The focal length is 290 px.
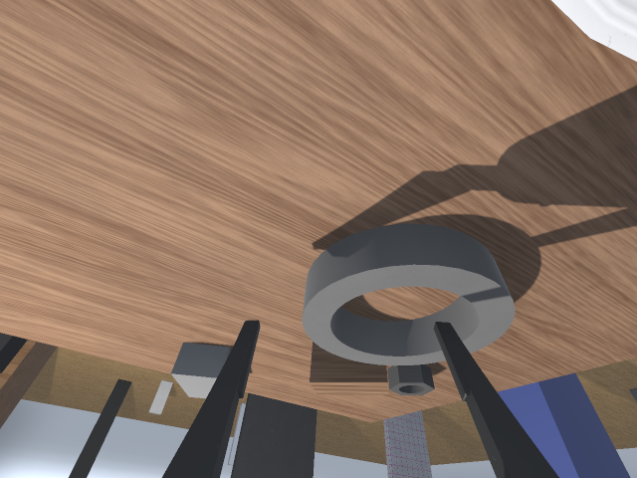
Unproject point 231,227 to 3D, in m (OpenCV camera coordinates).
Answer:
(-0.043, -0.006, 0.143)

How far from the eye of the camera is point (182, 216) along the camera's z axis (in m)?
0.140

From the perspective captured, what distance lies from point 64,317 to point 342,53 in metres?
0.273

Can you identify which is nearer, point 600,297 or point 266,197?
point 266,197

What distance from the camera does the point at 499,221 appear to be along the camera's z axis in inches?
5.10

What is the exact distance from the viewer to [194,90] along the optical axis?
3.81 inches

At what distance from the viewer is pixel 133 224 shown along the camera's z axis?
14.6 centimetres

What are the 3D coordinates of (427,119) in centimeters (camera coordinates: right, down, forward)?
(3.7, -4.1, 9.9)

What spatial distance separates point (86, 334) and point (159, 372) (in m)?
2.374

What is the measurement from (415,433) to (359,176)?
2.285m

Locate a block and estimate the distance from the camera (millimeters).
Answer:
(345,375), 206 millimeters

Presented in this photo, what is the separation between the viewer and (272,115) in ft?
0.332

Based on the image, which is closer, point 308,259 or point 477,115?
point 477,115

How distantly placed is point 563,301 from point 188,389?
0.289 m

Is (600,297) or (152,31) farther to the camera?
(600,297)

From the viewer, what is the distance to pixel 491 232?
135 millimetres

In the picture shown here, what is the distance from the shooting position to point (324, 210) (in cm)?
13.1

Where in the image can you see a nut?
[410, 377]

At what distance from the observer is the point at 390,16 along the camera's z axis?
8.0cm
